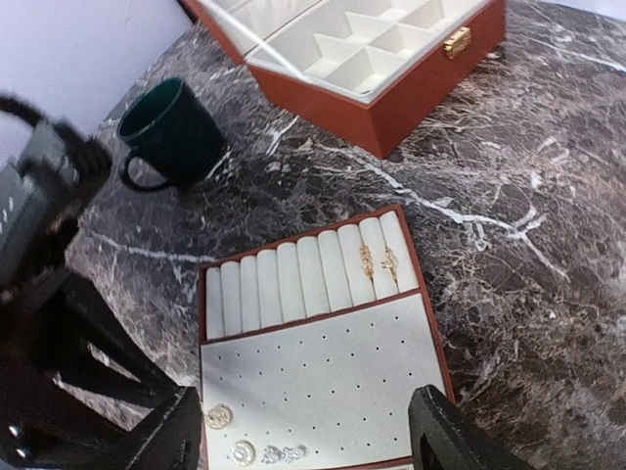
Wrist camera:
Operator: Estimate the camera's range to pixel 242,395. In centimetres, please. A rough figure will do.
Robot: 19
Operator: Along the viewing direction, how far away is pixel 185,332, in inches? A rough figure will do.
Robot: 10
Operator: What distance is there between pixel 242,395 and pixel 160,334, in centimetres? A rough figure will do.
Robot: 11
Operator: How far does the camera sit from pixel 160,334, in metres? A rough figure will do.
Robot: 0.26
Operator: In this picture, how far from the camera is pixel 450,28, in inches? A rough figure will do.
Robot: 9
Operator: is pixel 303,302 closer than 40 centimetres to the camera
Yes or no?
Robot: Yes.
